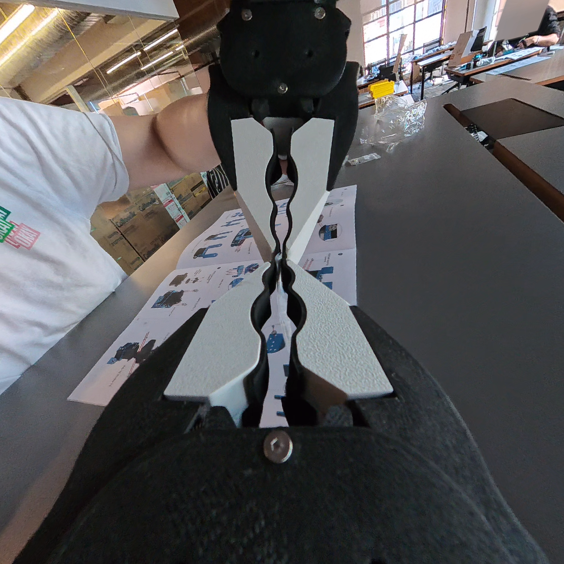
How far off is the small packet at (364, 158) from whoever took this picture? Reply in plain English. I'd say 51.8 centimetres.
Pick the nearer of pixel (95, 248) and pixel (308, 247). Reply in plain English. The closer one is pixel (308, 247).
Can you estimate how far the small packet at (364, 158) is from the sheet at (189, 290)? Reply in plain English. That's roughly 46.0 centimetres.
